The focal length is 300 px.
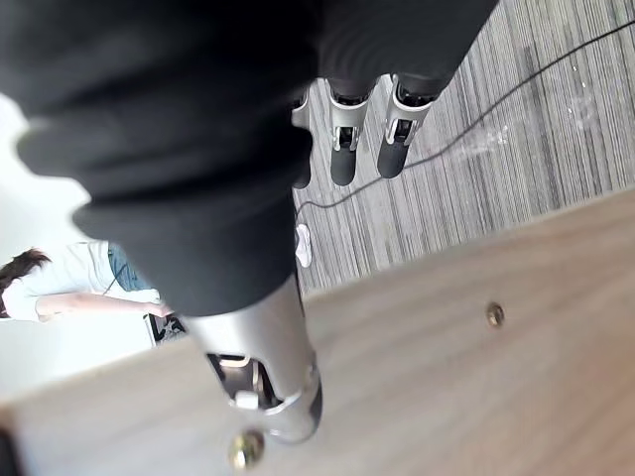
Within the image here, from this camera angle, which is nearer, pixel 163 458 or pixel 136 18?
pixel 136 18

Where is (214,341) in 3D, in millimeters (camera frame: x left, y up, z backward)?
(20, -20, -66)

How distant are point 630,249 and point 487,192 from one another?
2.023 feet

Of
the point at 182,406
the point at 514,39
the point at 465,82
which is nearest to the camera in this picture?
the point at 182,406

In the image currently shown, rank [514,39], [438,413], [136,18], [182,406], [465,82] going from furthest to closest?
1. [465,82]
2. [514,39]
3. [438,413]
4. [182,406]
5. [136,18]

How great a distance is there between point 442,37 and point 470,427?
16.6cm

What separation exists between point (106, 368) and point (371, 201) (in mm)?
809

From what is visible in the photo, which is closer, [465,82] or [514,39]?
[514,39]

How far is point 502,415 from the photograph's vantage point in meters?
0.15

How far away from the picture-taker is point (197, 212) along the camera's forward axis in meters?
0.05

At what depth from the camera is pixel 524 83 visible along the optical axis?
1.965 ft

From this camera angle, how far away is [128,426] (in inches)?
3.81

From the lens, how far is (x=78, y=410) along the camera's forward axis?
93mm

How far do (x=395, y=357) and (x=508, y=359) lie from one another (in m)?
0.07

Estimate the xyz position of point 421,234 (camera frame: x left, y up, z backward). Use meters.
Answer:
(-0.323, 0.043, -0.859)

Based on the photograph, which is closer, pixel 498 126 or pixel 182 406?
pixel 182 406

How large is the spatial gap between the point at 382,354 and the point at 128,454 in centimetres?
10.4

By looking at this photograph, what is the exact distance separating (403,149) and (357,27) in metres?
0.12

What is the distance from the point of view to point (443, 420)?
0.485ft

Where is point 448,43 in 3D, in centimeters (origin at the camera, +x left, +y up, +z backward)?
(-3.4, 5.0, -7.3)

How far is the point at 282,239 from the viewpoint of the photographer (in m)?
0.06

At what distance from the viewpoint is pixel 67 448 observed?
0.09m

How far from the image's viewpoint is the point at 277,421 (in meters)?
0.08
